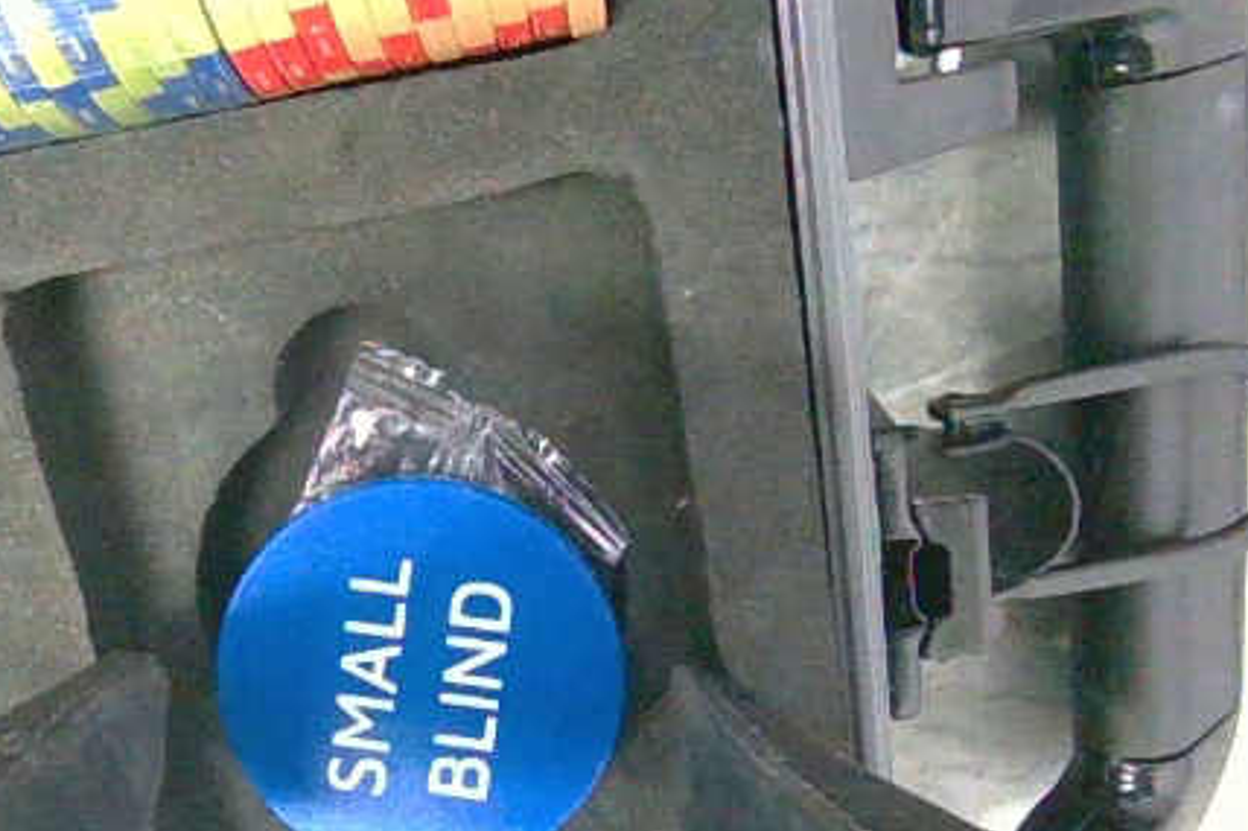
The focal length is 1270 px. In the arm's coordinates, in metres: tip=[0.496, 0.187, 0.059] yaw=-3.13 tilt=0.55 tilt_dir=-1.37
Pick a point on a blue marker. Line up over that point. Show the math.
Blue marker: at (418, 675)
Going straight down, the gripper lands at: (402, 680)
Offset right in the image ≈ 0.003 m
Offset up in the image ≈ 0.004 m
Image right, in the arm's axes = (cos(yaw), sin(yaw)) = (cos(-3.13), sin(-3.13)) = (-1.000, -0.012)
Image up, in the arm's axes = (-sin(yaw), cos(yaw)) = (0.012, -1.000)
Move = offset right × image right + offset up × image up = 0.003 × (-1.000, -0.012) + 0.004 × (0.012, -1.000) = (-0.003, -0.004) m
Target = tip + move = (0.496, 0.187) + (-0.003, -0.004) = (0.493, 0.183) m
Length of the move = √((-0.003)² + (-0.004)²) = 0.005 m
Lined up before moving (within 0.02 m)? 0.005 < 0.02, so yes
